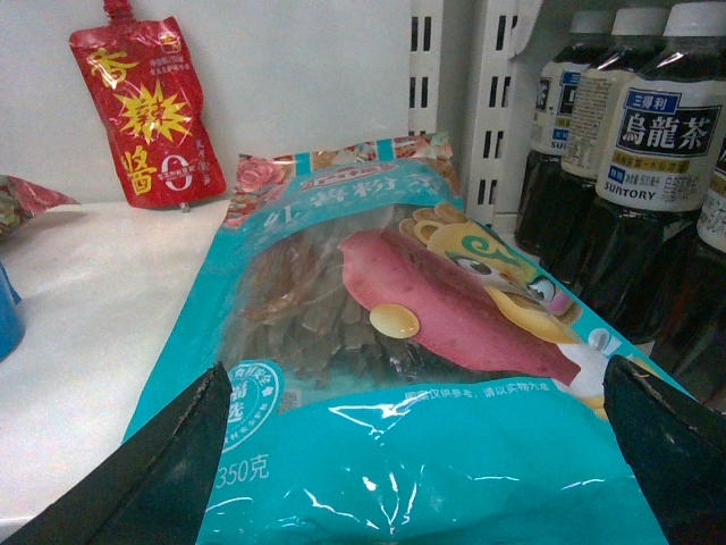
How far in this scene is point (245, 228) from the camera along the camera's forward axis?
1.081 feet

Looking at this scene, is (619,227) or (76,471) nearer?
(76,471)

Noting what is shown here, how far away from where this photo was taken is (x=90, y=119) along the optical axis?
401 mm

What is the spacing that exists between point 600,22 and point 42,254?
45.9 centimetres

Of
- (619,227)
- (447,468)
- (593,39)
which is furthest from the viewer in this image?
(593,39)

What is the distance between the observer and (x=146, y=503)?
0.223 ft

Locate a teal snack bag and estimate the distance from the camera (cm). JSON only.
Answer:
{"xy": [398, 376], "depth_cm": 15.9}

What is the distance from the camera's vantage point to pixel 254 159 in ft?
1.40

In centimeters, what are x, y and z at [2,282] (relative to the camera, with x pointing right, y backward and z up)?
(-20.5, -25.1, 0.3)

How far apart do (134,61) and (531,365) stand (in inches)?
15.43

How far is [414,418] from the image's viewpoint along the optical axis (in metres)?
0.14

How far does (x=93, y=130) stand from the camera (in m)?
0.41

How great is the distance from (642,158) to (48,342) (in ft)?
1.16

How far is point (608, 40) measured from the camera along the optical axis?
344 millimetres

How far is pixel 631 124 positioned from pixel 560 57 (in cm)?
14.4

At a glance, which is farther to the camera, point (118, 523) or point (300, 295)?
point (300, 295)

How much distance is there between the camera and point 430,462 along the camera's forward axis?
13.2cm

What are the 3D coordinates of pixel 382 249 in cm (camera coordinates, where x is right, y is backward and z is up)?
(0.5, -21.8, 1.8)
